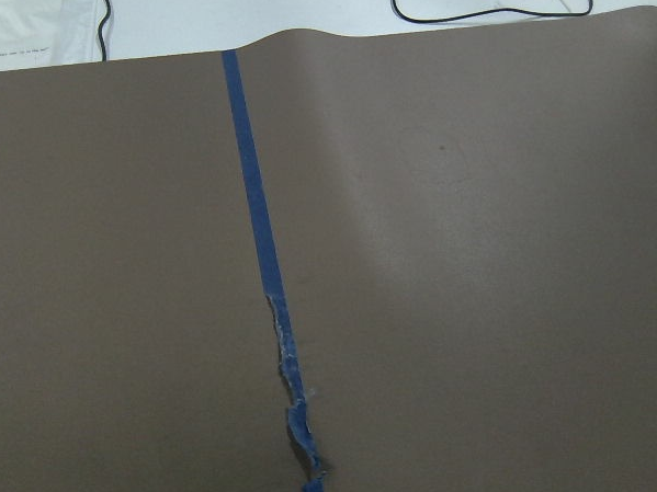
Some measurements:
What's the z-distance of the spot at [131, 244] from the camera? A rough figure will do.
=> Looks like 27 centimeters.
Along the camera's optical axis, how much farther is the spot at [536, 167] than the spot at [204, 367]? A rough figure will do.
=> 8 centimeters, approximately.
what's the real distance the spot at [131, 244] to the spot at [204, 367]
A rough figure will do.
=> Around 8 centimeters, point to point.
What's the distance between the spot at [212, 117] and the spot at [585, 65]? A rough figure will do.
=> It comes to 27 centimeters.
